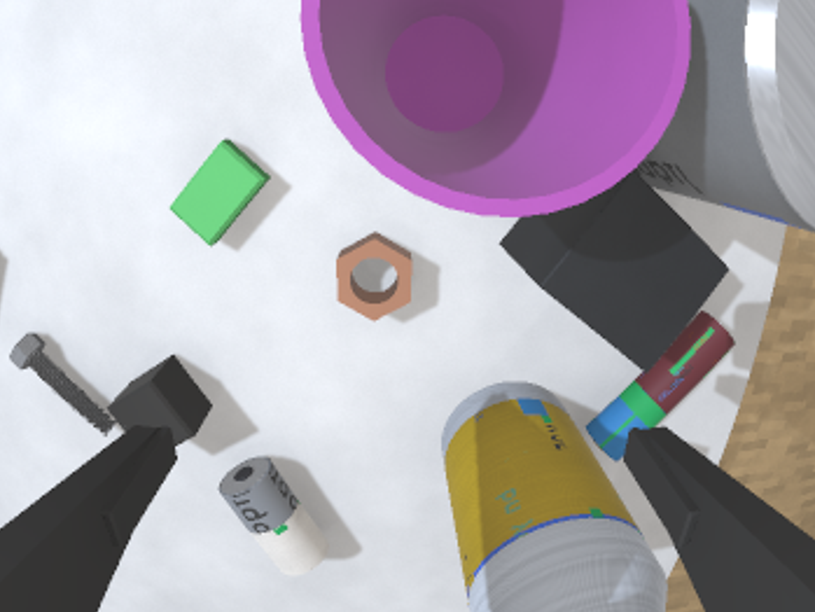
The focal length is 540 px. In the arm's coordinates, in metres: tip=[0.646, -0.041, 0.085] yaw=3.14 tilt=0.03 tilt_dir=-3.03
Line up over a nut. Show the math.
Nut: at (365, 297)
Spot straight below the gripper: (392, 281)
Error right in the image ≈ -0.010 m
Error up in the image ≈ -0.003 m
Image right, in the arm's axes = (cos(yaw), sin(yaw)) = (cos(3.14), sin(3.14)) = (-1.000, 0.002)
Image up, in the arm's axes = (-sin(yaw), cos(yaw)) = (-0.002, -1.000)
Move = error right × image right + error up × image up = -0.010 × (-1.000, 0.002) + (-0.003) × (-0.002, -1.000) = (0.010, 0.003) m
Target = tip + move = (0.646, -0.041) + (0.010, 0.003) = (0.656, -0.038) m
Length of the move = √(0.010² + 0.003²) = 0.010 m
Lined up to begin with (within 0.02 m)? 0.010 < 0.02, so yes
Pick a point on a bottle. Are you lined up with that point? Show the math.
Bottle: at (559, 578)
Spot straight below the gripper: (392, 281)
Error right in the image ≈ 0.038 m
Error up in the image ≈ -0.046 m
Image right, in the arm's axes = (cos(yaw), sin(yaw)) = (cos(3.14), sin(3.14)) = (-1.000, 0.002)
Image up, in the arm's axes = (-sin(yaw), cos(yaw)) = (-0.002, -1.000)
Move = error right × image right + error up × image up = 0.038 × (-1.000, 0.002) + (-0.046) × (-0.002, -1.000) = (-0.038, 0.046) m
Target = tip + move = (0.646, -0.041) + (-0.038, 0.046) = (0.608, 0.005) m
Length of the move = √((-0.038)² + 0.046²) = 0.060 m
Lined up (within 0.02 m)? 0.060 ≥ 0.02, so no
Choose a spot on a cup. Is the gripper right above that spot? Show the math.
Cup: at (496, 26)
Spot straight below the gripper: (392, 281)
Error right in the image ≈ 0.033 m
Error up in the image ≈ 0.091 m
Image right, in the arm's axes = (cos(yaw), sin(yaw)) = (cos(3.14), sin(3.14)) = (-1.000, 0.002)
Image up, in the arm's axes = (-sin(yaw), cos(yaw)) = (-0.002, -1.000)
Move = error right × image right + error up × image up = 0.033 × (-1.000, 0.002) + 0.091 × (-0.002, -1.000) = (-0.033, -0.091) m
Target = tip + move = (0.646, -0.041) + (-0.033, -0.091) = (0.613, -0.132) m
Length of the move = √((-0.033)² + (-0.091)²) = 0.097 m
Lined up (within 0.02 m)? 0.097 ≥ 0.02, so no
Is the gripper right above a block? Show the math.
Block: at (620, 267)
Spot straight below the gripper: (392, 281)
Error right in the image ≈ 0.062 m
Error up in the image ≈ 0.020 m
Image right, in the arm's axes = (cos(yaw), sin(yaw)) = (cos(3.14), sin(3.14)) = (-1.000, 0.002)
Image up, in the arm's axes = (-sin(yaw), cos(yaw)) = (-0.002, -1.000)
Move = error right × image right + error up × image up = 0.062 × (-1.000, 0.002) + 0.020 × (-0.002, -1.000) = (-0.062, -0.020) m
Target = tip + move = (0.646, -0.041) + (-0.062, -0.020) = (0.584, -0.061) m
Length of the move = √((-0.062)² + (-0.020)²) = 0.065 m
Lined up (within 0.02 m)? 0.065 ≥ 0.02, so no
